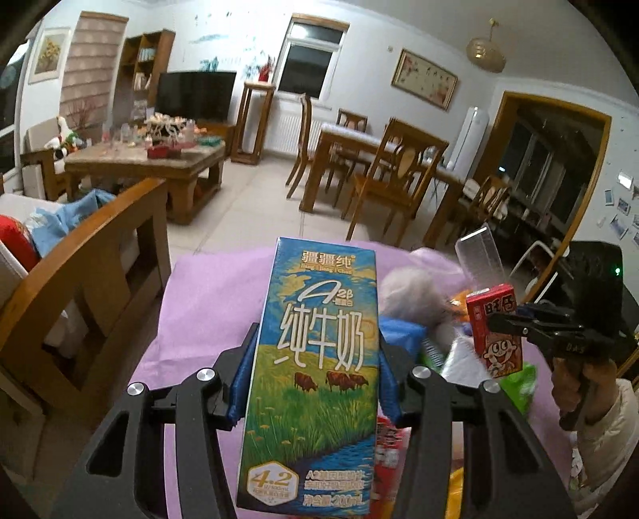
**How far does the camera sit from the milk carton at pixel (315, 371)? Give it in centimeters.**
9.0 centimeters

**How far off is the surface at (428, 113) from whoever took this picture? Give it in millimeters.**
2863 millimeters

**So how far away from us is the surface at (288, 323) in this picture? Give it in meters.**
0.102 meters

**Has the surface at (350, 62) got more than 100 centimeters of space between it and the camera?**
yep

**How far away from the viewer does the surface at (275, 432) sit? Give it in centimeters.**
7.4 centimeters

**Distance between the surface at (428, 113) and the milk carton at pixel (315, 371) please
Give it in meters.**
3.999 meters

